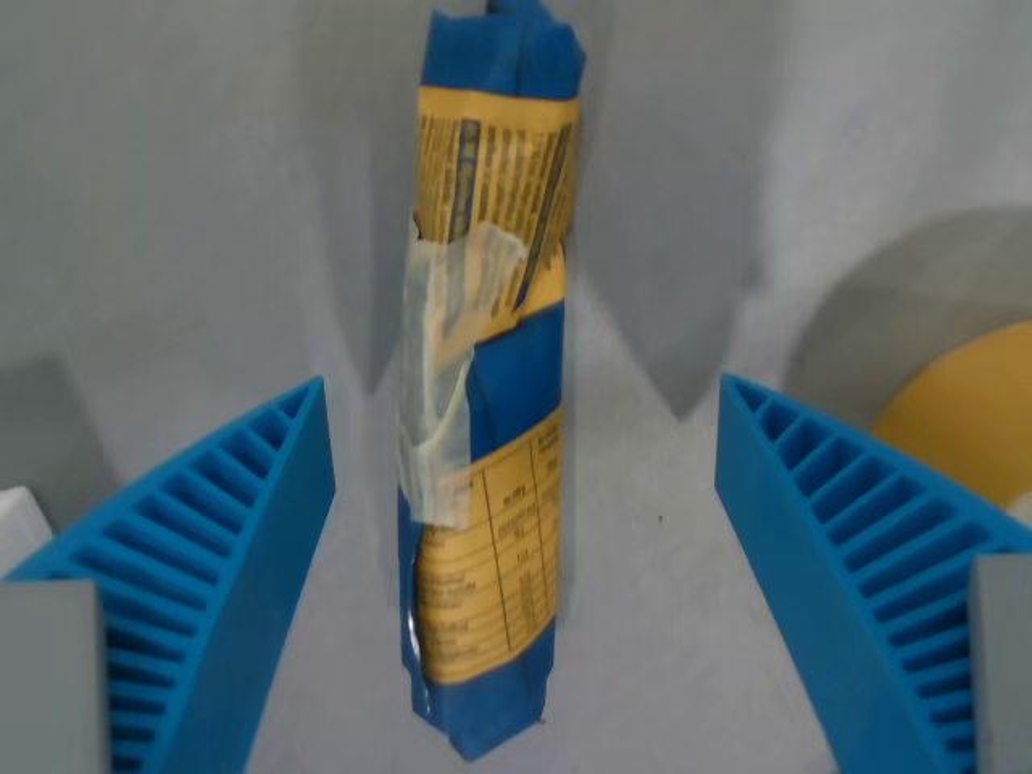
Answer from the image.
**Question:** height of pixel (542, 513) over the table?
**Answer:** 1.9 cm

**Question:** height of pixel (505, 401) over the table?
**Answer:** 2.6 cm

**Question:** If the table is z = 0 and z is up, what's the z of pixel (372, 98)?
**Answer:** 0.0 cm

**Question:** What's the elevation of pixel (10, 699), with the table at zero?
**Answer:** 13.1 cm

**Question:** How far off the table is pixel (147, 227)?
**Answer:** 0.0 cm

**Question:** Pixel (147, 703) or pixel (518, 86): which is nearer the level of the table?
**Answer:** Pixel (518, 86)

